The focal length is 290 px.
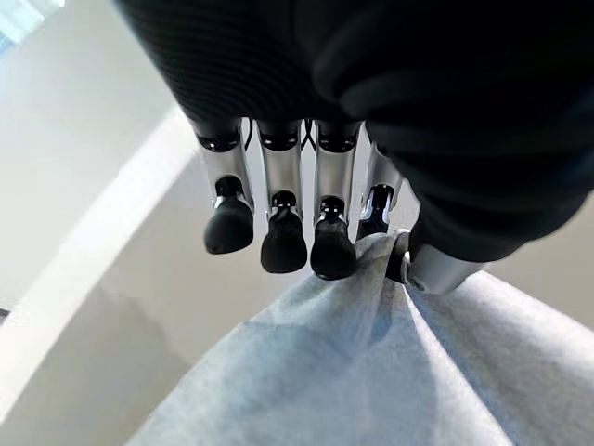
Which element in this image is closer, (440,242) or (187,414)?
(440,242)

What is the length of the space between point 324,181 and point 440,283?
0.066m

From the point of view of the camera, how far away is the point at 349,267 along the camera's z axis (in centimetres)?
11.7

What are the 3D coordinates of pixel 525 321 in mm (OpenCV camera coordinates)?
(95, 35, 125)

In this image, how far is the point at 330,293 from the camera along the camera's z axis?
132 mm

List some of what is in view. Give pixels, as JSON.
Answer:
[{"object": "cloth", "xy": [371, 373]}]

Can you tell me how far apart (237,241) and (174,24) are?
2.80 inches

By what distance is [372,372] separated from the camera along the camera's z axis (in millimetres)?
119

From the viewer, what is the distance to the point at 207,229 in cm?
11.4

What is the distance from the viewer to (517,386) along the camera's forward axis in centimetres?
11.8

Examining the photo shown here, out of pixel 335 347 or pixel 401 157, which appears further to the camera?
pixel 335 347

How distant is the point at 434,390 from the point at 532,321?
5.4 centimetres

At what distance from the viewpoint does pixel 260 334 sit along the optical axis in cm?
13.2

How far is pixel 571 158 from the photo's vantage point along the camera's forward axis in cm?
5.2

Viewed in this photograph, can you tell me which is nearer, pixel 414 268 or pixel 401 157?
pixel 401 157

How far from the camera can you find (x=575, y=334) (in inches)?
4.71

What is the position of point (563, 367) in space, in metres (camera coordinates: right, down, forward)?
(0.102, 0.050, 0.113)

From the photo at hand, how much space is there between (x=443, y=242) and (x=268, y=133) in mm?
80
